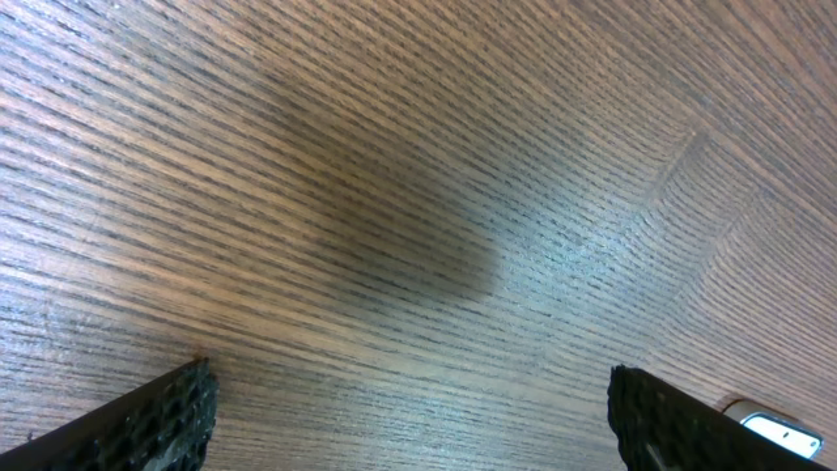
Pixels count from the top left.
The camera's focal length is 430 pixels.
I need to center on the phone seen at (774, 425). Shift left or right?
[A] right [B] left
A
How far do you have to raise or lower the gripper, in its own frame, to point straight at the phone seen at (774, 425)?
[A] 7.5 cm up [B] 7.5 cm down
B
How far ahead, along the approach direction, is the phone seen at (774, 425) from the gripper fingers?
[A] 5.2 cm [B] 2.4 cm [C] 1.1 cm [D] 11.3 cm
A
